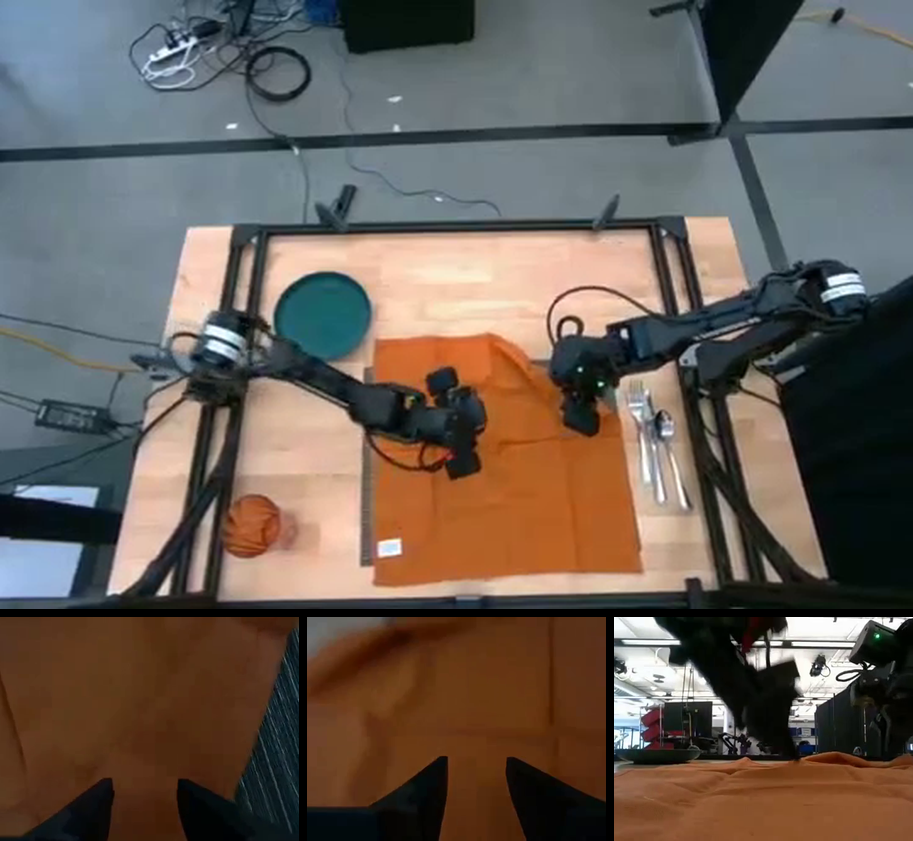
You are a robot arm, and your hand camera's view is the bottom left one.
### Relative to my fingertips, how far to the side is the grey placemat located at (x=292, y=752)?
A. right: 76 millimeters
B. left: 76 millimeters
A. right: 76 millimeters

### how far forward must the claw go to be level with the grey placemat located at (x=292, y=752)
13 millimeters

